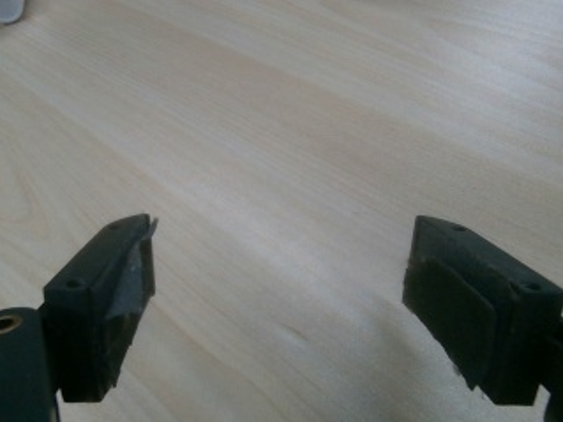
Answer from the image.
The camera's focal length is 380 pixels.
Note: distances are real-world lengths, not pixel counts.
How far is the point at [246, 235] to the point at [549, 309]? Tell me briefly. -> Somewhere around 3.8 in.
Estimate the distance that separates the point at [558, 168] and the point at [247, 345]. Tell me briefly. -> Estimated: 5.1 in.
Estimate how far from the lens the point at [247, 345] is. Tell me briefly. -> 5.0 in or so.
